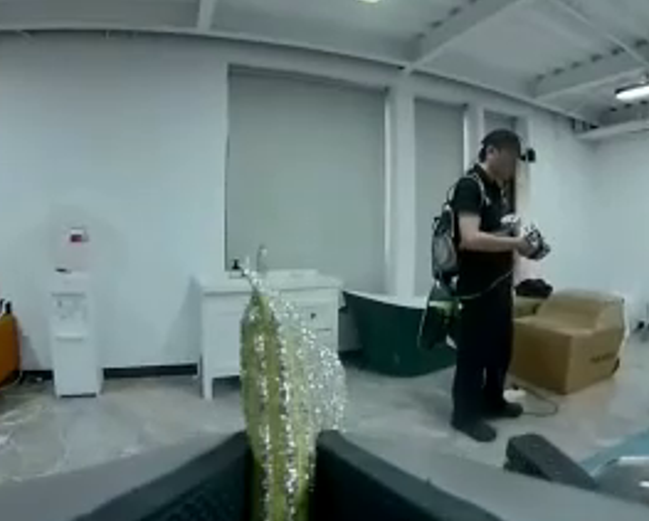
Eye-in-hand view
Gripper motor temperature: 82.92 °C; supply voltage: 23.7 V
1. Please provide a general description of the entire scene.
The photo shows a white-walled indoor room with a water dispenser, a white cabinet, a dark green bathtub and a cardboard box. A person in dark clothing and a cap stands to the right, wearing a backpack and holding a device. In the foreground, a yellow-green object with a sparkling, silvery surface is positioned between the dark jaws of a gripper.
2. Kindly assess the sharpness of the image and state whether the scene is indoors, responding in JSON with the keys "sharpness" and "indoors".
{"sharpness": "somewhat soft", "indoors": true}
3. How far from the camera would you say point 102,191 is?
2.48 m
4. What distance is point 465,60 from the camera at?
3.38 m
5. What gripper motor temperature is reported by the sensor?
It is 82.92 °C.
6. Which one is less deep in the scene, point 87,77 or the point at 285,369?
The point at 285,369
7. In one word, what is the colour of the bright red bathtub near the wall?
Green
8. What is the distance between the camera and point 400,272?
3.57 m
